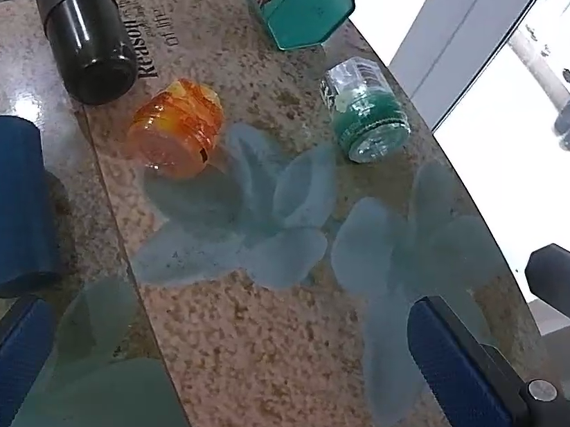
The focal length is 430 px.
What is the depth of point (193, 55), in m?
0.416
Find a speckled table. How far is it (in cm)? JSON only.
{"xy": [259, 341], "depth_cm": 29.2}
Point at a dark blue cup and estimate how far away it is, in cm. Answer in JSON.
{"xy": [5, 203], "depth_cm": 24.8}
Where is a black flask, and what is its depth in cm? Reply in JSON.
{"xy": [83, 23], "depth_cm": 32.8}
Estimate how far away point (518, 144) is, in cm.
152.5
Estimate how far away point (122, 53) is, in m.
0.332
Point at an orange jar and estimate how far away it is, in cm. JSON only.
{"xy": [176, 128], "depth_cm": 29.3}
